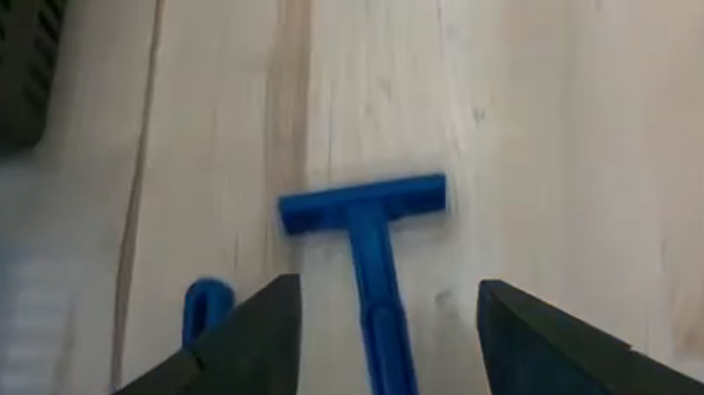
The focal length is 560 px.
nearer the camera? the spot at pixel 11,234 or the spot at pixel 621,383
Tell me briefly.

The spot at pixel 621,383, by the look of it.

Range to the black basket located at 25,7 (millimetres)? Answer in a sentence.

It's about 134 mm away.

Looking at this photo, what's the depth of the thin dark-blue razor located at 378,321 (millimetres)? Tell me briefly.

128 mm.

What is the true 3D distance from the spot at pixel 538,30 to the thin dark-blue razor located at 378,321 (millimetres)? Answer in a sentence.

They're about 92 mm apart.

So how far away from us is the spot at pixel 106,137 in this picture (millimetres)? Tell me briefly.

Approximately 152 mm.

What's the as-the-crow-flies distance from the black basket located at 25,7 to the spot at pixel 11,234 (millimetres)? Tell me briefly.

58 mm

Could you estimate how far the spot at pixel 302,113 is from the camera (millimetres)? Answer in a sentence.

The depth is 152 mm.

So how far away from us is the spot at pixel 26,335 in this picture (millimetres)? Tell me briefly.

Close to 137 mm.

